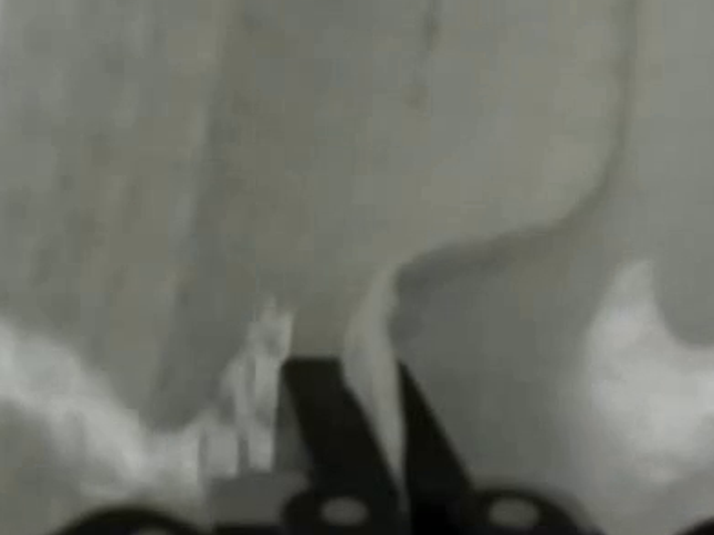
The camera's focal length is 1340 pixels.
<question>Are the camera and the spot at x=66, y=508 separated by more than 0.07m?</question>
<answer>yep</answer>
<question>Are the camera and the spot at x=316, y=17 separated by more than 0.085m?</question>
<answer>yep</answer>
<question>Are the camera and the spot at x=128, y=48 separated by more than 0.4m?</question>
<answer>nope</answer>
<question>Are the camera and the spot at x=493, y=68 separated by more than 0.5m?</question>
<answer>nope</answer>
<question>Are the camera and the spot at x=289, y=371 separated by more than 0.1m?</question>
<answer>yep</answer>
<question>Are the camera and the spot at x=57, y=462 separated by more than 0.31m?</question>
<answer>nope</answer>
